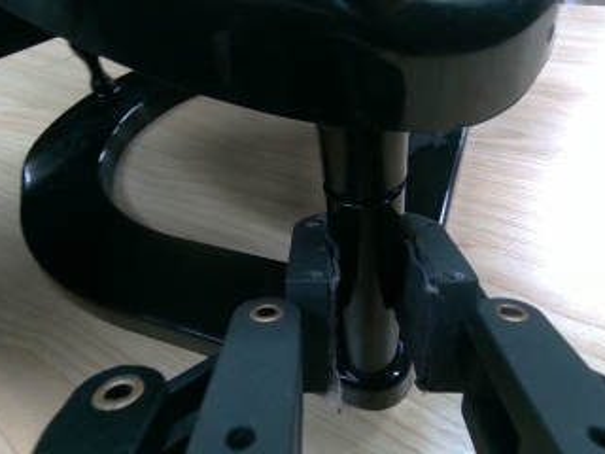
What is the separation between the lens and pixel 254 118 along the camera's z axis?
0.27 metres

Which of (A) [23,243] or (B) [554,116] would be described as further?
(B) [554,116]

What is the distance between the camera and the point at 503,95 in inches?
2.34

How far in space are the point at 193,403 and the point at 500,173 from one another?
0.600 feet

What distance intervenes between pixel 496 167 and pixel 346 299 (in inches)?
5.82

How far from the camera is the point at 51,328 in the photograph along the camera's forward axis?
163 mm

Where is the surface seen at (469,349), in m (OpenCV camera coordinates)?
(0.030, 0.022, 0.071)

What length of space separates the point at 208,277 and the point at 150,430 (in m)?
0.10

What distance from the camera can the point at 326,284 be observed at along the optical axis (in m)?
0.07

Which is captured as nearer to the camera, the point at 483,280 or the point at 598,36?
the point at 483,280

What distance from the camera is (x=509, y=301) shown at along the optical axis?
0.07 meters

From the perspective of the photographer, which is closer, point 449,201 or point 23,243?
point 449,201

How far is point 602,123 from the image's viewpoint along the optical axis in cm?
21.7

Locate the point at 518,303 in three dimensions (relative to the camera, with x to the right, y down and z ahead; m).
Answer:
(0.039, 0.014, 0.071)

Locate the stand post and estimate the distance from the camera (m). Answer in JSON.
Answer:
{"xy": [362, 246], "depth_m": 0.084}

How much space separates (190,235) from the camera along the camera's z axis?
0.631ft

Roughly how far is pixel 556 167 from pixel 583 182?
15mm

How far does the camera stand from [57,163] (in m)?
0.24
